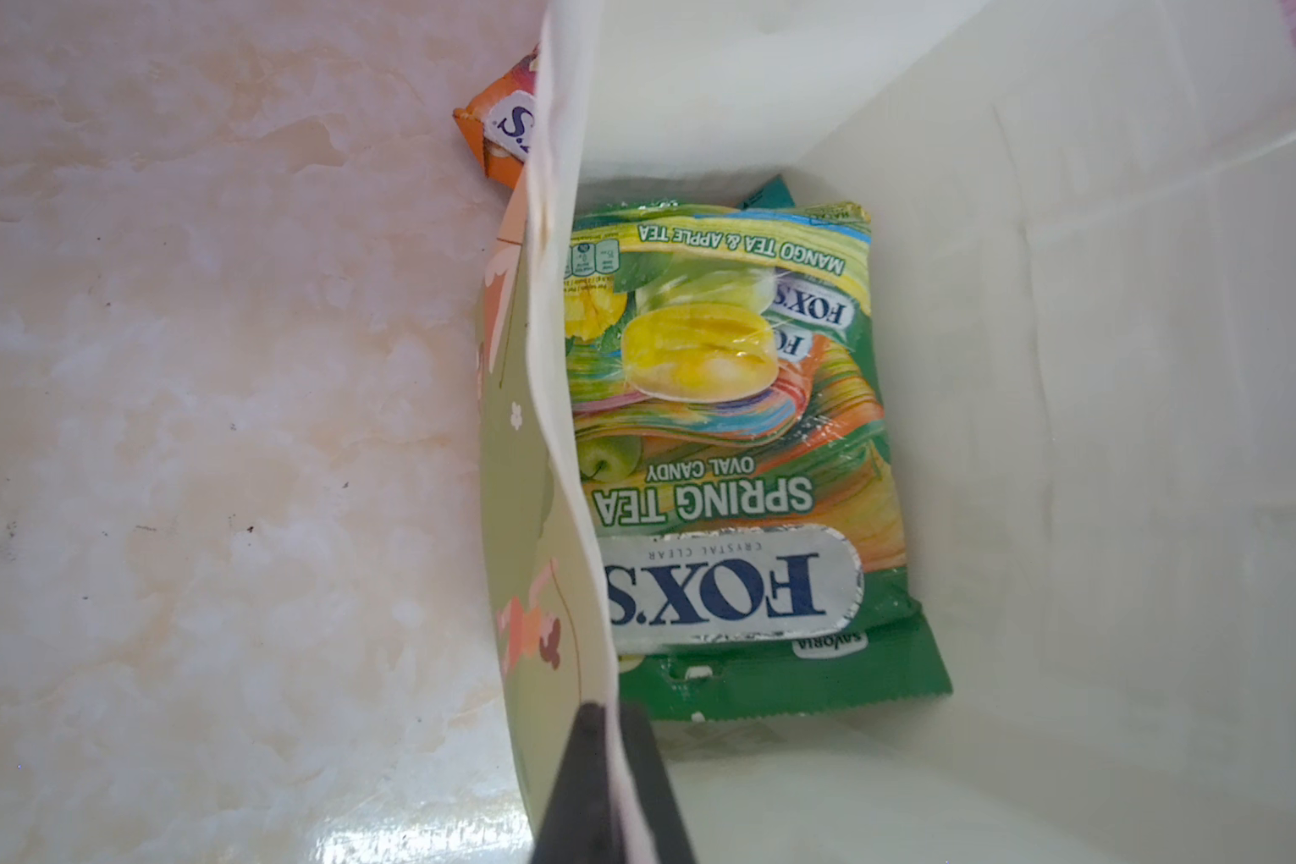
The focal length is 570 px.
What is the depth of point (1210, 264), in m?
0.126
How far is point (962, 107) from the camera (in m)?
0.164
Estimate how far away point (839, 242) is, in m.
0.195
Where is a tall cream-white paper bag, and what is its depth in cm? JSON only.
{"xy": [1025, 74], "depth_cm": 14.5}
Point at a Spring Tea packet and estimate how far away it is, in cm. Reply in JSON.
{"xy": [720, 363], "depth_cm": 18.8}
